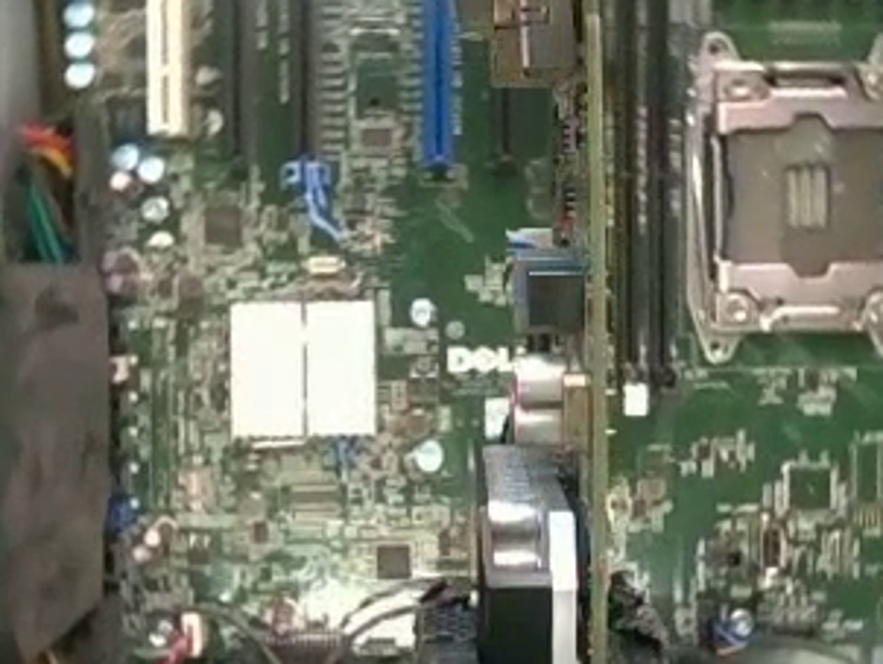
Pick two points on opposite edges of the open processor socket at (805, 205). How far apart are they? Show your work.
Physical size: about 8.4 cm
Edges: (805, 62), (805, 332)
Apparent size = 332 - 62 = 270 px
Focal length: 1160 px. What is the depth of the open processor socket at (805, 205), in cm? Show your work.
Distance = focal length * physical size / apparent size = 1160 * 8.4 / 270 = 36.1 cm
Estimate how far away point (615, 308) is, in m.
0.36
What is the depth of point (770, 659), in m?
0.37
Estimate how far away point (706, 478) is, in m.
0.36
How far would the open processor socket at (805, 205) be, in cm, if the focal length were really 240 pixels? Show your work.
Distance = focal length * physical size / apparent size = 240 * 8.4 / 270 = 7.5 cm
